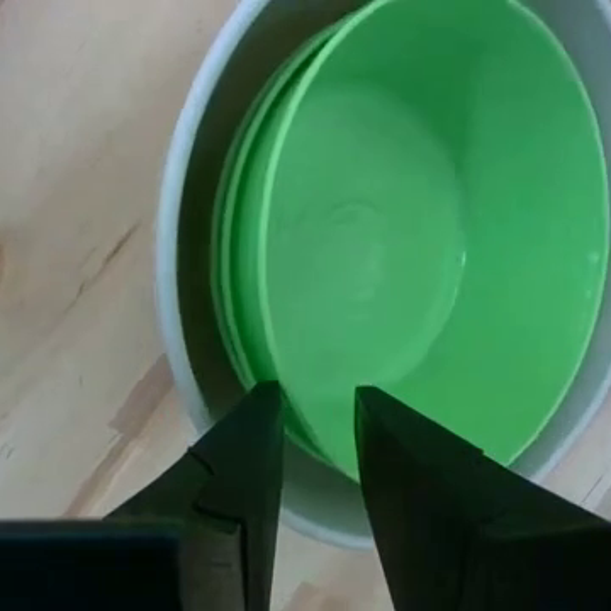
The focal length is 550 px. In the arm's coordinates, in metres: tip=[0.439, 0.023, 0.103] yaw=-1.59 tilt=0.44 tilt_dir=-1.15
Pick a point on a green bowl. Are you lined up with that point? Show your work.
Green bowl: at (421, 223)
Where the gripper would land: (201, 329)
Error right in the image ≈ 0.060 m
Error up in the image ≈ 0.036 m
Image right, in the arm's axes = (cos(yaw), sin(yaw)) = (cos(-1.59), sin(-1.59)) = (-0.019, -1.000)
Image up, in the arm's axes = (-sin(yaw), cos(yaw)) = (1.000, -0.019)
Move = error right × image right + error up × image up = 0.060 × (-0.019, -1.000) + 0.036 × (1.000, -0.019) = (0.035, -0.061) m
Goal = tip + move = (0.439, 0.023) + (0.035, -0.061) = (0.474, -0.038) m
Length of the move = √(0.035² + (-0.061)²) = 0.070 m
Lined up (within 0.02 m)? 0.070 ≥ 0.02, so no
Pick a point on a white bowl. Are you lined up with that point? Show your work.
White bowl: at (270, 26)
Where the gripper would land: (201, 329)
Error right in the image ≈ 0.004 m
Error up in the image ≈ 0.083 m
Image right, in the arm's axes = (cos(yaw), sin(yaw)) = (cos(-1.59), sin(-1.59)) = (-0.019, -1.000)
Image up, in the arm's axes = (-sin(yaw), cos(yaw)) = (1.000, -0.019)
Move = error right × image right + error up × image up = 0.004 × (-0.019, -1.000) + 0.083 × (1.000, -0.019) = (0.083, -0.006) m
Goal = tip + move = (0.439, 0.023) + (0.083, -0.006) = (0.522, 0.017) m
Length of the move = √(0.083² + (-0.006)²) = 0.083 m
Lined up (within 0.02 m)? 0.083 ≥ 0.02, so no
